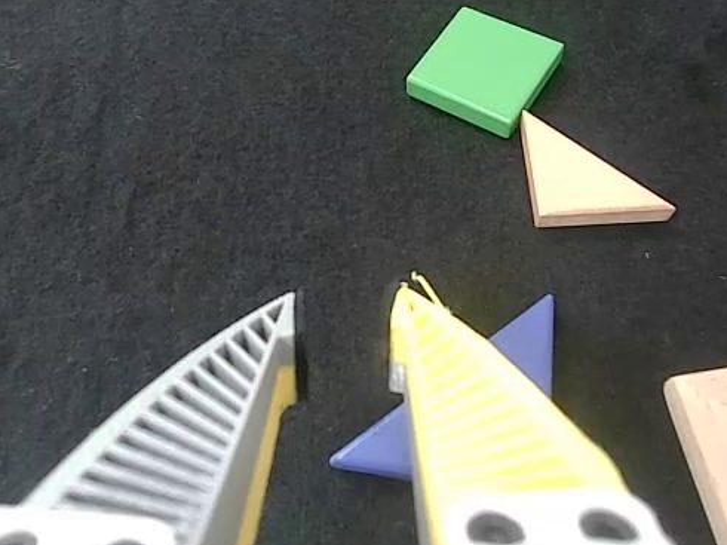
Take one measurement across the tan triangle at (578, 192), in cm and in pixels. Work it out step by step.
Physical size ≈ 2.2 cm
Edges: (557, 226), (600, 159)
Apparent size = √((600 − 557)² + (226 − 159)²) = 80 px
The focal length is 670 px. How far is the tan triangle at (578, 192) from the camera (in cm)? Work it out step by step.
Depth = focal length × physical size / apparent size = 670 × 2.2 / 80 = 18.4 cm
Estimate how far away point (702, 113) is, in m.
0.195
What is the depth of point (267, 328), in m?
0.111
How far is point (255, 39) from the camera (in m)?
0.229
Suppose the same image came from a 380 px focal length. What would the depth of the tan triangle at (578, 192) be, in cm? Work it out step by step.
Depth = focal length × physical size / apparent size = 380 × 2.2 / 80 = 10.5 cm
